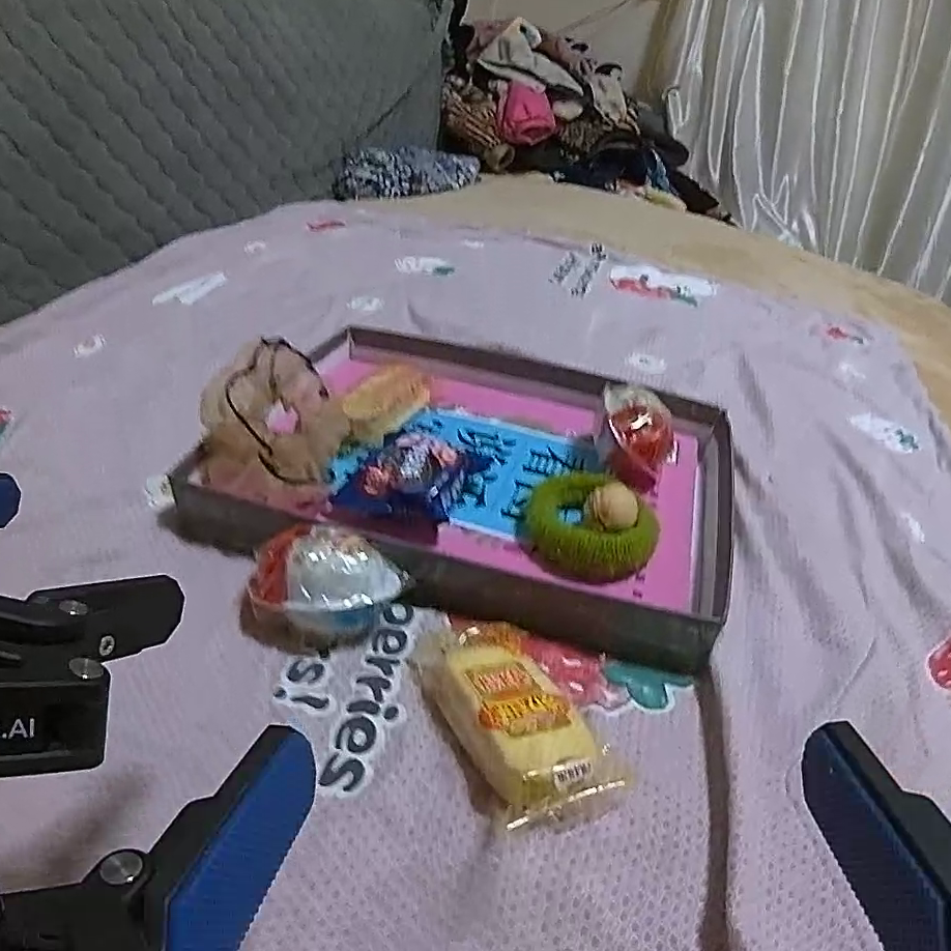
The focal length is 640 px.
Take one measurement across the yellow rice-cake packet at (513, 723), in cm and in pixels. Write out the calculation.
Actual size ≈ 4.3 cm
Endpoints: (470, 758), (557, 689)
Apparent size = sqrt((557 - 470)^2 + (758 - 689)^2) = 111 px
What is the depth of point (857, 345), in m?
0.745
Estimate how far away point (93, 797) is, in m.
0.182
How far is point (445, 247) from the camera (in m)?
0.755
